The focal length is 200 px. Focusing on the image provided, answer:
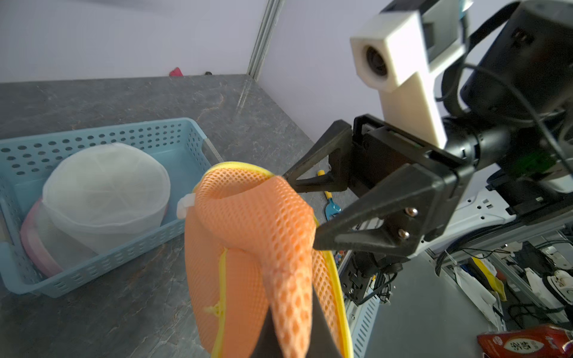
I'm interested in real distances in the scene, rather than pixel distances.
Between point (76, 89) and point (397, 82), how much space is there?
66.2 cm

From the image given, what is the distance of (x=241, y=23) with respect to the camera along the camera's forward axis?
70.6cm

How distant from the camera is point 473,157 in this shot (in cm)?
15.3

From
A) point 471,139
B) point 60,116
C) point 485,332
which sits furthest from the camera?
point 485,332

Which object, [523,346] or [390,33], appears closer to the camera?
[390,33]

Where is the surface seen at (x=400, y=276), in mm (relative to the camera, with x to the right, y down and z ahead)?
(329, 277, 597)

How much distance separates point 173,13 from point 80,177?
1.521ft

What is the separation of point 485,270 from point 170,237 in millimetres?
1087

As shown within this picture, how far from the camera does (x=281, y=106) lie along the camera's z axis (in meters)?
0.867

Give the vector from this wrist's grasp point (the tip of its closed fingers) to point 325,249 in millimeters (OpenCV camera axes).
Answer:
(22, -8, 29)

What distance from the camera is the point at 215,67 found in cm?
74.7

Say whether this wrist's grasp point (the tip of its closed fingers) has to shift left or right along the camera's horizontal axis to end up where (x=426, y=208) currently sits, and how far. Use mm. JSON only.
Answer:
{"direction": "right", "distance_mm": 78}

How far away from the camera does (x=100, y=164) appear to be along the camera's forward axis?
35.0cm

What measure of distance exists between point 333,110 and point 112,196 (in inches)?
26.13

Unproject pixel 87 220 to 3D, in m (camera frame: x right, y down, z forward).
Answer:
(-0.296, 0.060, 0.295)

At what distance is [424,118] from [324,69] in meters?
0.673

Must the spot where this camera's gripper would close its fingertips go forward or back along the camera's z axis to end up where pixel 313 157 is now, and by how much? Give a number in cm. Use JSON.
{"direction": "forward", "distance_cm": 7.5}

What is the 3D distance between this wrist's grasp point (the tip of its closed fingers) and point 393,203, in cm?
6.9

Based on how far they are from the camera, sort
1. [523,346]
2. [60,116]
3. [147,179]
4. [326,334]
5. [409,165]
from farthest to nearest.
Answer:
[523,346]
[60,116]
[147,179]
[409,165]
[326,334]

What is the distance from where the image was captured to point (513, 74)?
124 millimetres

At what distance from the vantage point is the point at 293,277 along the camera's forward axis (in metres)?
0.070

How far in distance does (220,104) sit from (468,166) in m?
0.684

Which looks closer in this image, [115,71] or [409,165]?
[409,165]

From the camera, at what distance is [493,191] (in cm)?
36.2

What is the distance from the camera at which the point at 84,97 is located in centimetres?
45.7

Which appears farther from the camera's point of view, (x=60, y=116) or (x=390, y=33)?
(x=60, y=116)

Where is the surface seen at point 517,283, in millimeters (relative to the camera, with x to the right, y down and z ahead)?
(1004, 443, 884)
